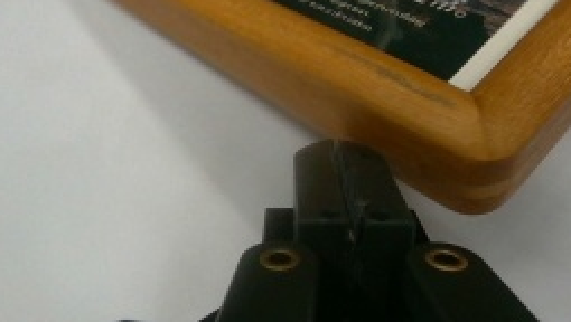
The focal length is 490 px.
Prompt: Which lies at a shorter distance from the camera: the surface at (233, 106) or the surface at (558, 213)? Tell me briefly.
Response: Closer: the surface at (558, 213)

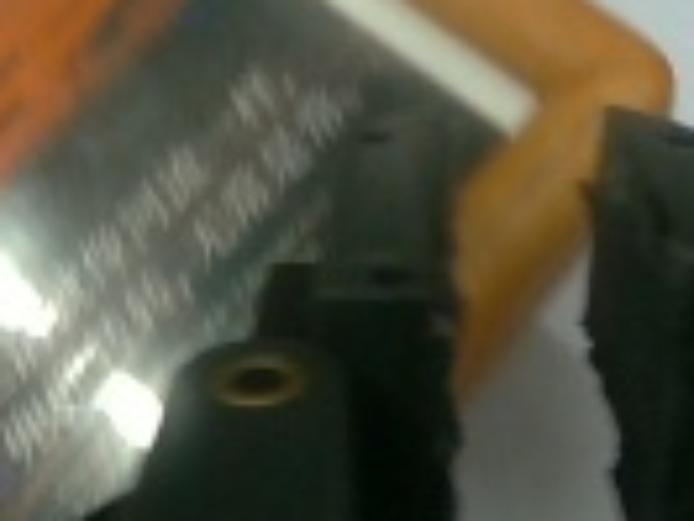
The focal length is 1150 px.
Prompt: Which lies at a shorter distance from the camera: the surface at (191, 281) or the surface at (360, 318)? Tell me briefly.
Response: Closer: the surface at (360, 318)

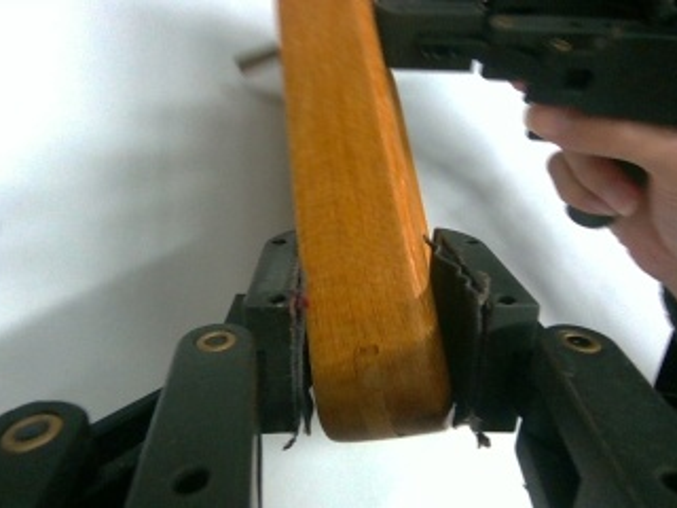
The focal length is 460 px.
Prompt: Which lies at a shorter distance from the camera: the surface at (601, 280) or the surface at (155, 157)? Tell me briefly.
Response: Closer: the surface at (155, 157)

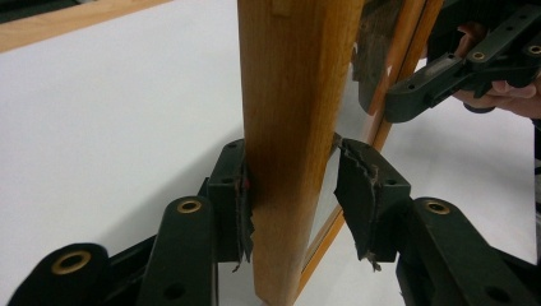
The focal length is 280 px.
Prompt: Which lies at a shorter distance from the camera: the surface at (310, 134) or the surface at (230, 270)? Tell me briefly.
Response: Closer: the surface at (310, 134)

